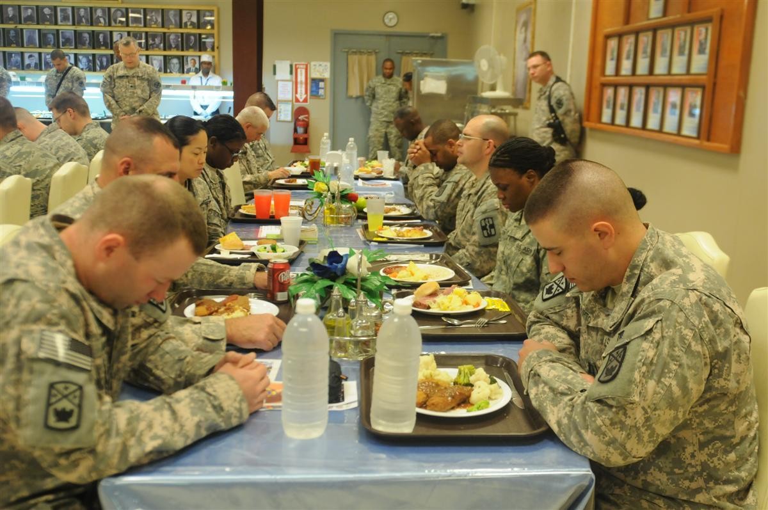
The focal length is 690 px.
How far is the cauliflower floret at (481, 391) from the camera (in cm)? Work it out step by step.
Edge pixels: (478, 381), (478, 403)
True size ≈ 4.6 cm
Size in pixels = 403 − 381 = 22 px
Distance from the camera = focal length × true size ÷ size in pixels = 690 × 4.6 ÷ 22 = 144.3 cm
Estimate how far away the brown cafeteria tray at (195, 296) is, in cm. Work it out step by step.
Edge pixels: (174, 301), (292, 307)
True size ≈ 36.5 cm
Size in pixels = √((292 − 174)² + (307 − 301)²) = 118 px
Distance from the camera = focal length × true size ÷ size in pixels = 690 × 36.5 ÷ 118 = 213.4 cm
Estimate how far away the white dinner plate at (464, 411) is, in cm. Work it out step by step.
Edge pixels: (415, 409), (512, 391)
True size ≈ 20.0 cm
Size in pixels = √((512 − 415)² + (409 − 391)²) = 99 px
Distance from the camera = focal length × true size ÷ size in pixels = 690 × 20.0 ÷ 99 = 139.4 cm
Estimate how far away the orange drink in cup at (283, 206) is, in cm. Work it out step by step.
Edge pixels: (280, 190), (280, 219)
True size ≈ 15.0 cm
Size in pixels = 219 − 190 = 29 px
Distance from the camera = focal length × true size ÷ size in pixels = 690 × 15.0 ÷ 29 = 356.9 cm
